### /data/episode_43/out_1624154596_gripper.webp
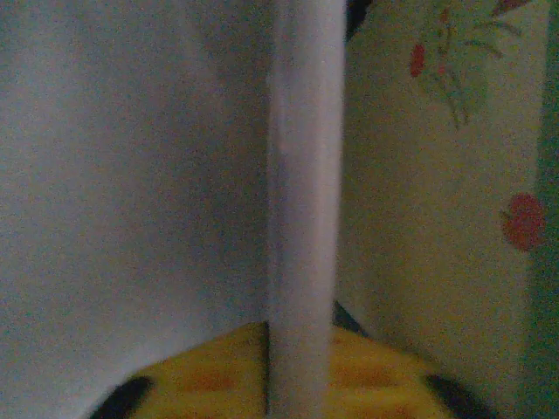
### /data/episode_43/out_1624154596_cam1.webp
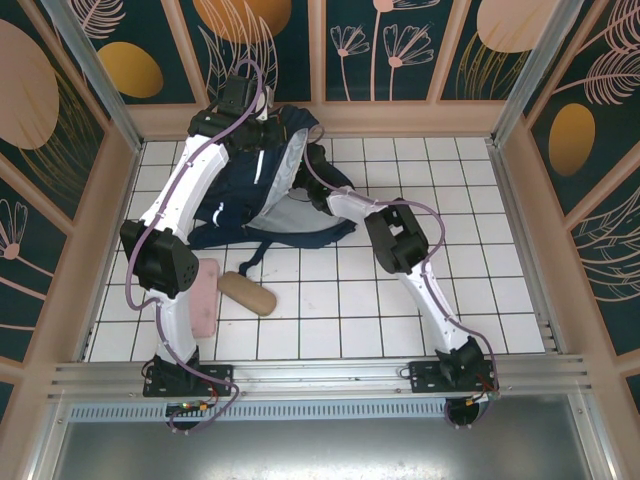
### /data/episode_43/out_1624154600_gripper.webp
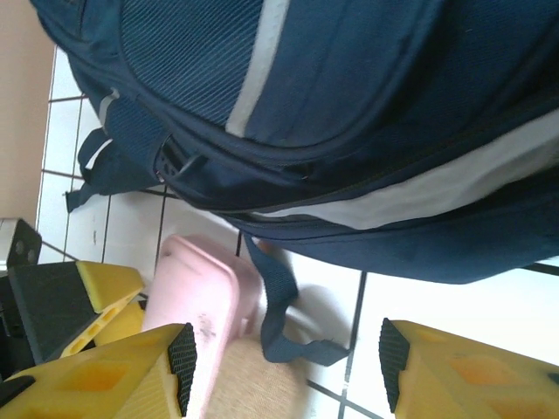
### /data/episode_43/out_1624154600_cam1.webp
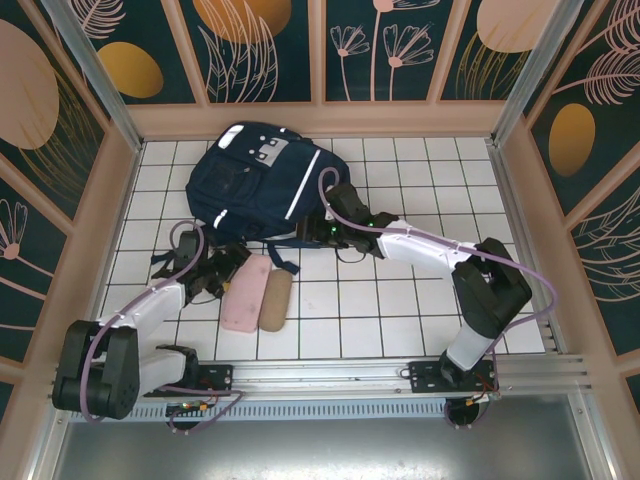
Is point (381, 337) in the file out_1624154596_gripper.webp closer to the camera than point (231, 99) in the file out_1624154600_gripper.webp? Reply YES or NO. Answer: YES
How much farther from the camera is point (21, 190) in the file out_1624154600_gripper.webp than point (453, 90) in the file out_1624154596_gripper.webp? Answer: 442 mm
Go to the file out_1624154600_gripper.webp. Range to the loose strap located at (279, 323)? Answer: 210 mm
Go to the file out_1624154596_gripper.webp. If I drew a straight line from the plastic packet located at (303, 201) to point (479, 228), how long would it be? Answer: 31 mm
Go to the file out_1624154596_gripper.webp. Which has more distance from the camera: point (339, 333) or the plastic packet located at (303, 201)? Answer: point (339, 333)
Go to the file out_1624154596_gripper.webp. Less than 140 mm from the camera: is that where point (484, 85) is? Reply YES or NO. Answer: YES
